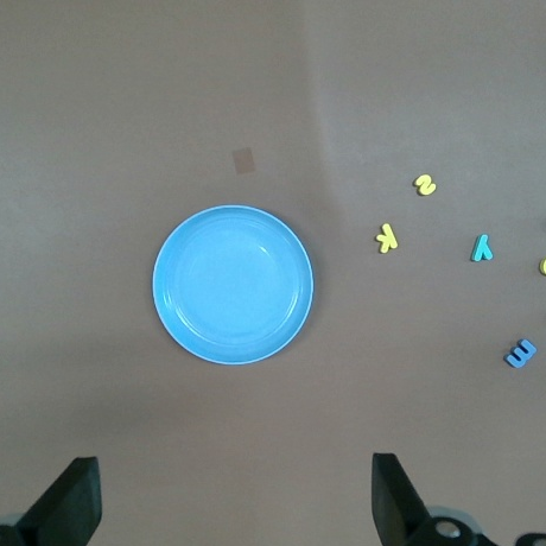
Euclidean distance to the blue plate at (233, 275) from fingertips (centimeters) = 43.2
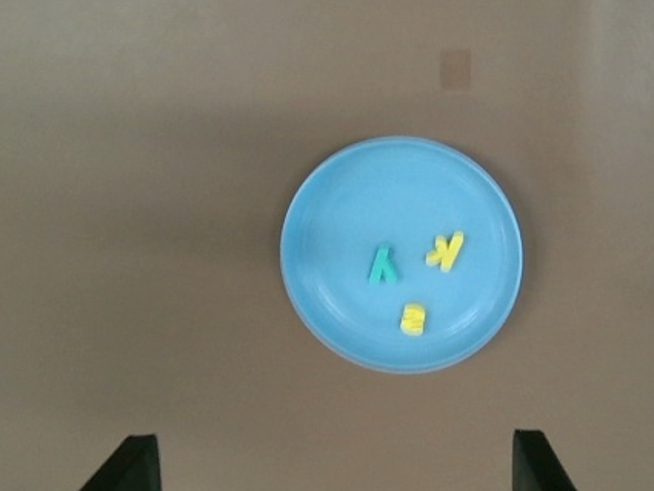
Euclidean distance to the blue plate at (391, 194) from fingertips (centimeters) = 33.9
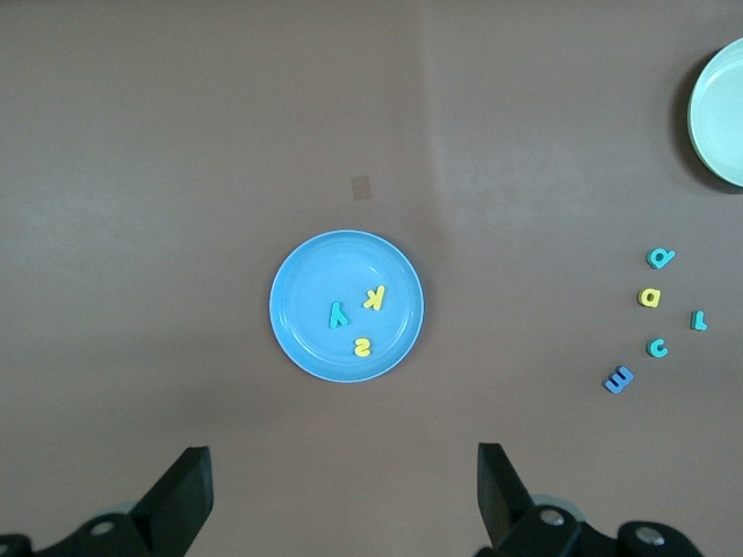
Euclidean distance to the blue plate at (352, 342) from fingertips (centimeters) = 43.9
